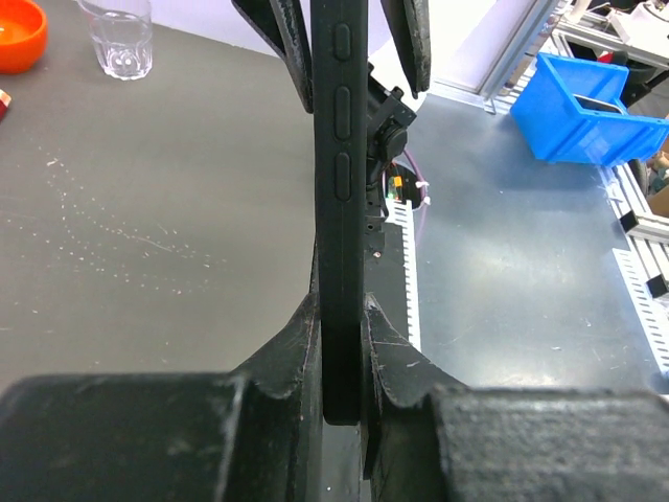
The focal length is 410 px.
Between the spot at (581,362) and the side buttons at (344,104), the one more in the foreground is the side buttons at (344,104).
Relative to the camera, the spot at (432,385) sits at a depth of 0.07 m.
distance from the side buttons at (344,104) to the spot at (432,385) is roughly 0.06 m
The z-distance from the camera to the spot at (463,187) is 0.62 m.
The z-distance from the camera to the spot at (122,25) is 0.52 m.
